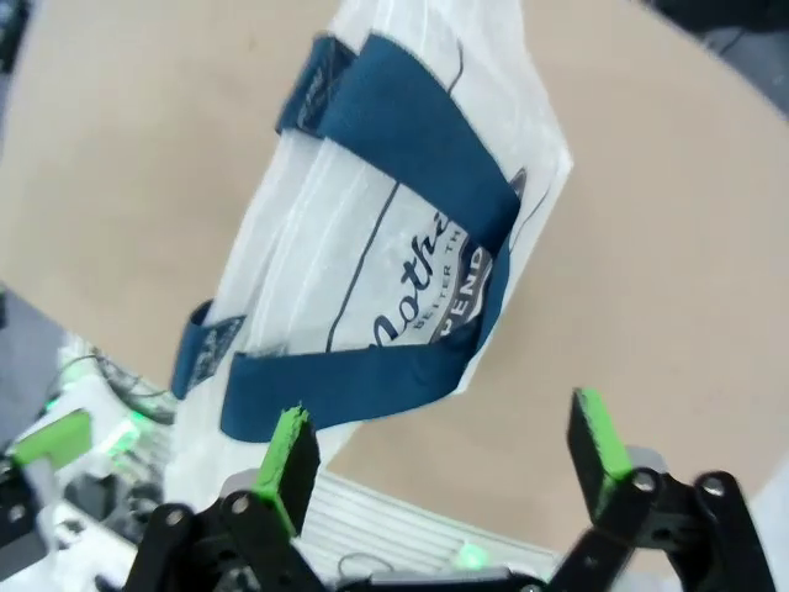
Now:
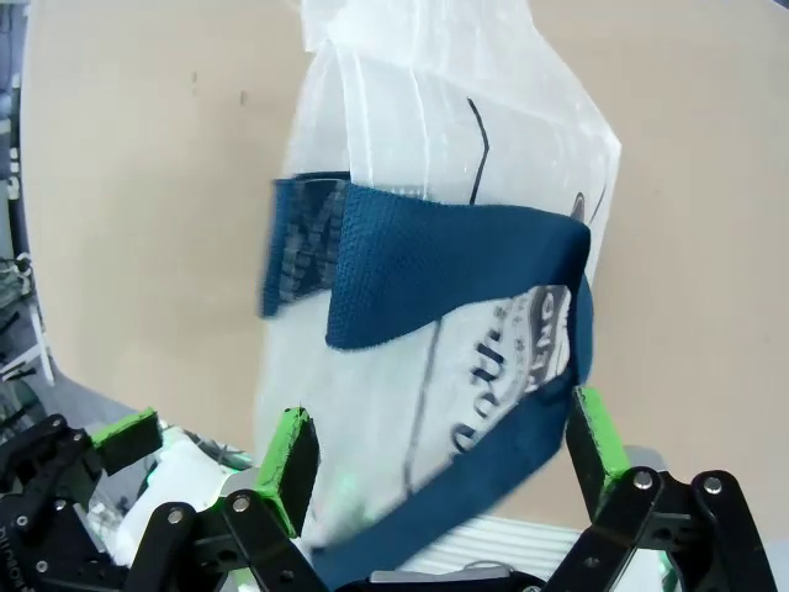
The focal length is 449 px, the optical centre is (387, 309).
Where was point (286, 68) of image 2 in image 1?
[312, 24]
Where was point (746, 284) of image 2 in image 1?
[668, 309]
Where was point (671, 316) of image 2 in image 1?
[594, 320]
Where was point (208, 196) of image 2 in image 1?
[204, 118]
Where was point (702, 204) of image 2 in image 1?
[641, 229]
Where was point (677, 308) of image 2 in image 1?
[600, 315]
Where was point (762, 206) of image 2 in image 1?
[696, 245]
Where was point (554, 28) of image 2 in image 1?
[551, 53]
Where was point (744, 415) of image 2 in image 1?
[646, 430]
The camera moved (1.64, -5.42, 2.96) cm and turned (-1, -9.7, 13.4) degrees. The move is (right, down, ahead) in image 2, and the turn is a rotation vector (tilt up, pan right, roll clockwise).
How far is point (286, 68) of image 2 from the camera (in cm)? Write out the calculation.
Match in image 1: (312, 24)
Lens distortion: too large to triangulate
Depth ~ 35.6 cm
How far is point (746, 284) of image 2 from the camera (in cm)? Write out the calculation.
Match in image 1: (668, 309)
Lens distortion: too large to triangulate
Depth ~ 29.4 cm
